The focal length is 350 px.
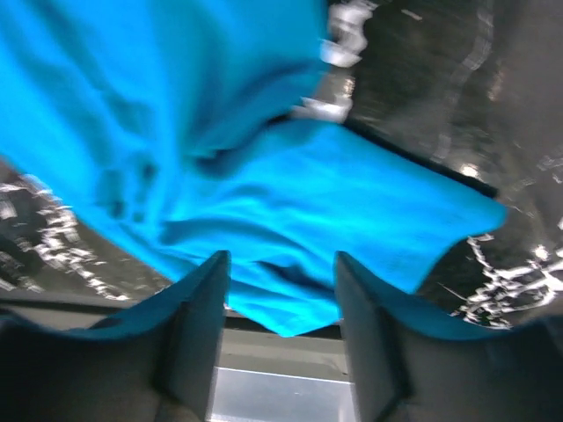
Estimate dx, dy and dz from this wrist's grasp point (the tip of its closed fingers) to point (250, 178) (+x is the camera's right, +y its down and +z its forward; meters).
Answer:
(-0.016, -0.038, 0.027)

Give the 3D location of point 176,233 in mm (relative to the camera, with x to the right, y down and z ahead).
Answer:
(-64, 11, 201)

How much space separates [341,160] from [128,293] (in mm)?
248

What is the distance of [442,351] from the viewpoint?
0.156 feet

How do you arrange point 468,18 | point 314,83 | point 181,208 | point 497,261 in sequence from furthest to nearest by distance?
point 497,261
point 181,208
point 314,83
point 468,18

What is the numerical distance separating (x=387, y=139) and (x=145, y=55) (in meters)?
0.10

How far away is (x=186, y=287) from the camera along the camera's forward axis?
102 millimetres

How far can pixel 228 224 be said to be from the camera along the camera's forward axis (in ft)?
0.67

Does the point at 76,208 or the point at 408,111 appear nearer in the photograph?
the point at 408,111

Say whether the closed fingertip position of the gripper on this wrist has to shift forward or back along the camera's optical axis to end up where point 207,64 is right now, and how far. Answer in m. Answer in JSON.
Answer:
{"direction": "back", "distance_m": 0.018}

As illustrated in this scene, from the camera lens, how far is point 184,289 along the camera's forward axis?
0.10 m

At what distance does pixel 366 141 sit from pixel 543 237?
119 mm

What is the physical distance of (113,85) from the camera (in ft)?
0.47

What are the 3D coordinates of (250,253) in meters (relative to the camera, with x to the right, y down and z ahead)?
(-0.022, 0.025, 0.221)

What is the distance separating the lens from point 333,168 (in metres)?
0.16

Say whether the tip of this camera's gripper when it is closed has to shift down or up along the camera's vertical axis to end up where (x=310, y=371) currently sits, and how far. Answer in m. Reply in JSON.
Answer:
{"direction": "down", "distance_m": 0.163}

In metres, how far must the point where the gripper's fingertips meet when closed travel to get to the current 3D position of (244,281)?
0.10

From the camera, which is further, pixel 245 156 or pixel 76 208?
pixel 76 208

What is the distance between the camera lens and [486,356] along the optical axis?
0.141ft

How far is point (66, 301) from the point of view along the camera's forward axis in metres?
0.35

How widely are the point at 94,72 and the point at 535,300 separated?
0.955 ft

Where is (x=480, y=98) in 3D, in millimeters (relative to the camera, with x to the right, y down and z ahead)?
(77, -45, 134)

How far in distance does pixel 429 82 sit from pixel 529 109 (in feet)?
0.14

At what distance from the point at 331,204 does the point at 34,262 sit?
268 mm

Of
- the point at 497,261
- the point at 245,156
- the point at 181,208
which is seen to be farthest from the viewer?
the point at 497,261

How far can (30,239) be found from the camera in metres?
0.26

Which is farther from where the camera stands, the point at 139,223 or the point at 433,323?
the point at 139,223
